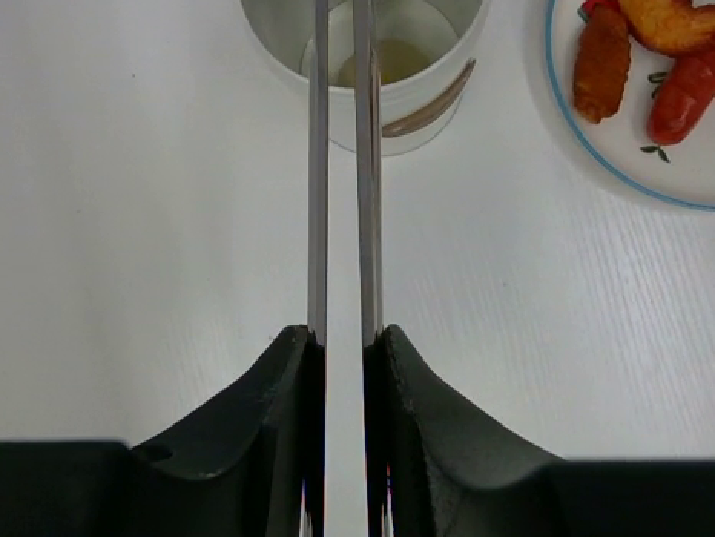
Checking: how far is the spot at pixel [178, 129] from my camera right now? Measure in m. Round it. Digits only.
0.40

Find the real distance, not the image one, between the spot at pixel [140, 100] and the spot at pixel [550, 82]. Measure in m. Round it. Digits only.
0.27

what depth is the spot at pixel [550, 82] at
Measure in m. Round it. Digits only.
0.37

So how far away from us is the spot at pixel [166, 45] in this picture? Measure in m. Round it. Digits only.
0.40

